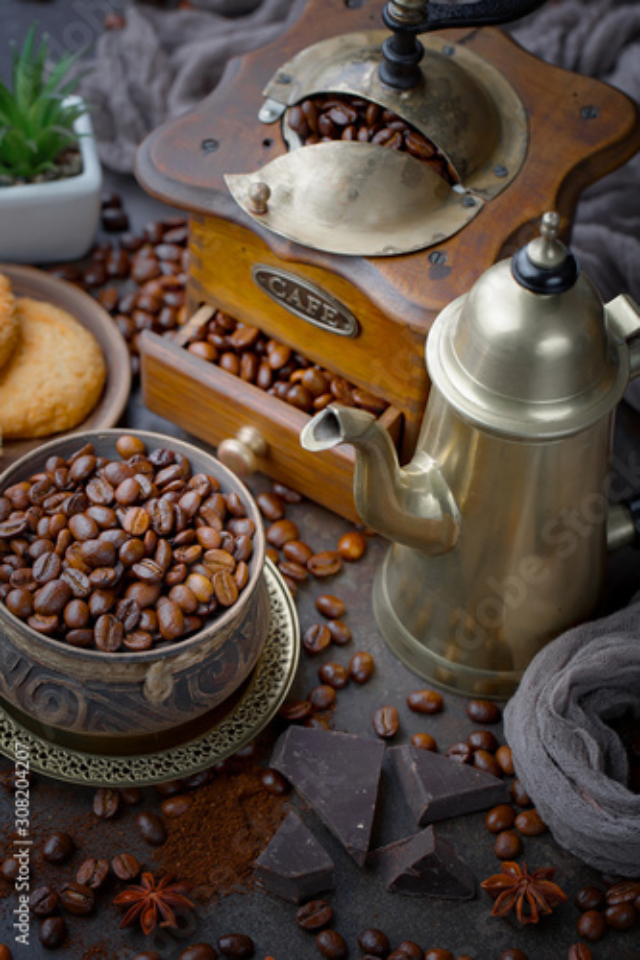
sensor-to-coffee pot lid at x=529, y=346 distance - 0.55m.
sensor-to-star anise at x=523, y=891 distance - 0.60m.
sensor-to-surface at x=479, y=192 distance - 0.65m.
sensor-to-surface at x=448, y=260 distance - 0.63m.
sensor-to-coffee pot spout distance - 0.58m.
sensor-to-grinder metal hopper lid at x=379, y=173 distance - 0.63m.
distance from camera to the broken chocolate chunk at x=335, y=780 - 0.62m.
